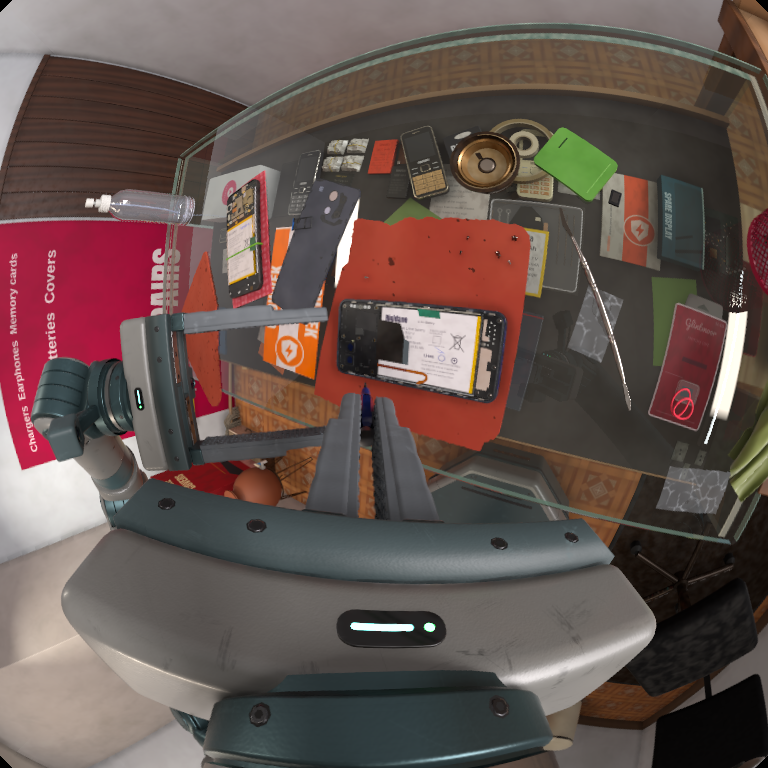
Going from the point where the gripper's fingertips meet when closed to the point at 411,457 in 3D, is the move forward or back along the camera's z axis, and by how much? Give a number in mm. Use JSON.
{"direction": "back", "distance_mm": 75}

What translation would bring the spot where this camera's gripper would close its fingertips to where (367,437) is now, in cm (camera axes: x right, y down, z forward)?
(0.3, 1.0, -3.6)

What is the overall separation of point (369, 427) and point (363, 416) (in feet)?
0.034

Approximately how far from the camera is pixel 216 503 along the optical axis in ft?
0.223

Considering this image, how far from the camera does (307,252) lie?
0.335 meters

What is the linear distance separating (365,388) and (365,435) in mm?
81

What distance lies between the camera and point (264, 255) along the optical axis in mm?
372

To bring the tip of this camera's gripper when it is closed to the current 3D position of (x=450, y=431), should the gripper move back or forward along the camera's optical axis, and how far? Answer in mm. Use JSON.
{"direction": "forward", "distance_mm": 77}

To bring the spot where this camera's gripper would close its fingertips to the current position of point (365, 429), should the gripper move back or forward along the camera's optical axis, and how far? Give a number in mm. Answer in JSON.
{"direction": "back", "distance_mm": 36}

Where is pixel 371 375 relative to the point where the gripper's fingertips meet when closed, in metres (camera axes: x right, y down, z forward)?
(0.000, -0.027, 0.102)

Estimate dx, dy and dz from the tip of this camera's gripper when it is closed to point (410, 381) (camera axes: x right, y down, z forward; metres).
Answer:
(0.036, -0.021, 0.086)

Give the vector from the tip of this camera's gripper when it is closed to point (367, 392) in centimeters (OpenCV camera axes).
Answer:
(-0.1, -1.2, 3.3)

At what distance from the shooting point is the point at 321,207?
0.315 m

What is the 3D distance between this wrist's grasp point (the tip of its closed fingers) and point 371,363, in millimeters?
107

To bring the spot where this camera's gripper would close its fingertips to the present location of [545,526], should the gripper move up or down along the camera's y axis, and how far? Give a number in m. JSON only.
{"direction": "down", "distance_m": 0.022}

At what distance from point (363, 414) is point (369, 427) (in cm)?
1.3

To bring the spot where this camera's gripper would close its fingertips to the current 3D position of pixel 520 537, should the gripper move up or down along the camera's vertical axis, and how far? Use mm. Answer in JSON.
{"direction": "down", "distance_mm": 22}

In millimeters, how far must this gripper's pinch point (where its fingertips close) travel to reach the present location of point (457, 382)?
96

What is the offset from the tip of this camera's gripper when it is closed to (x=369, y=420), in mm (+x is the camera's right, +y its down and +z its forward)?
(3, 3, -23)

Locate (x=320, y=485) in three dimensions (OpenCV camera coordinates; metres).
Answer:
(-0.021, 0.034, 0.102)
